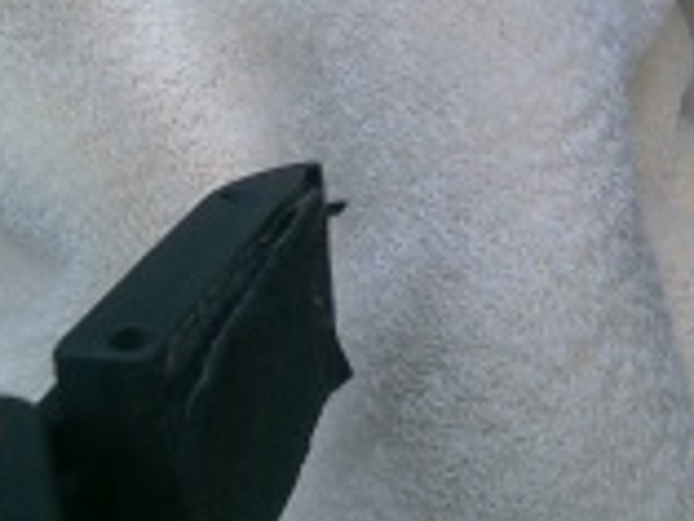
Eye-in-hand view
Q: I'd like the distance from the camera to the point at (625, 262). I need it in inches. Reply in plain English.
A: In camera coordinates, the point at (625, 262) has a depth of 4.5 inches.
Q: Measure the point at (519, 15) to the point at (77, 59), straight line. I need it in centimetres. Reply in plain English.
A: Measured in 3D, the distance from the point at (519, 15) to the point at (77, 59) is 7.6 centimetres.
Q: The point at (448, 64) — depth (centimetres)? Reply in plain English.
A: The point at (448, 64) is at a depth of 12.9 centimetres.
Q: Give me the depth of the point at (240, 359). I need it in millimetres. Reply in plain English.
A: The camera is separated from the point at (240, 359) by 80 millimetres.
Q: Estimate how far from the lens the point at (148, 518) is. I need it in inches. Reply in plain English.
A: The depth of the point at (148, 518) is 2.9 inches.
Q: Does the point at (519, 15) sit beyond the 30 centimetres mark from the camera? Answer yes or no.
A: No.
